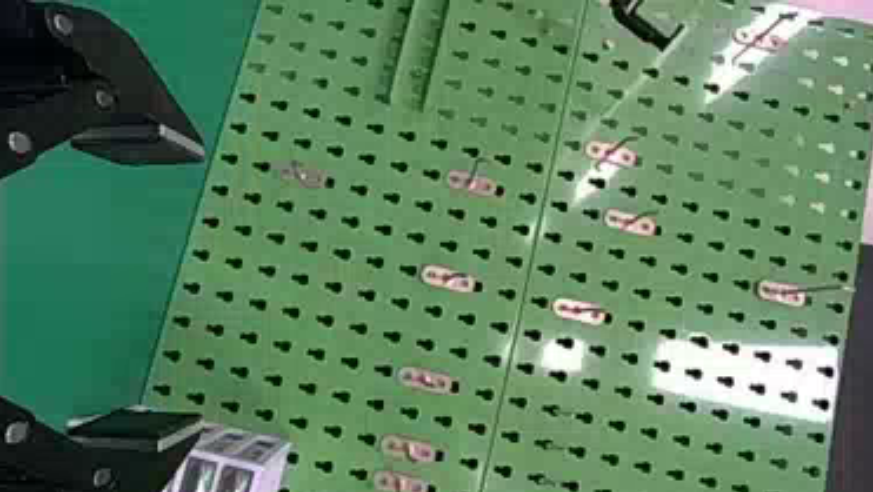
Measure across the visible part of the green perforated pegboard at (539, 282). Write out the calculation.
Actual span ≈ 100.7 cm
Edge pixels: (180, 282), (848, 282)
Apparent span = 848 − 180 = 668 px
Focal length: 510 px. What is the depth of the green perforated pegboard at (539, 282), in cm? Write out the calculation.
Distance = focal length × actual span ÷ apparent span = 510 × 100.7 ÷ 668 = 76.9 cm
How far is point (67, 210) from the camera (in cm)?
48.3
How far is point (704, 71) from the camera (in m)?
0.806
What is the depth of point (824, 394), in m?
0.756
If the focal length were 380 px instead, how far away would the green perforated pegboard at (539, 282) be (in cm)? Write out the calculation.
Distance = focal length × actual span ÷ apparent span = 380 × 100.7 ÷ 668 = 57.3 cm
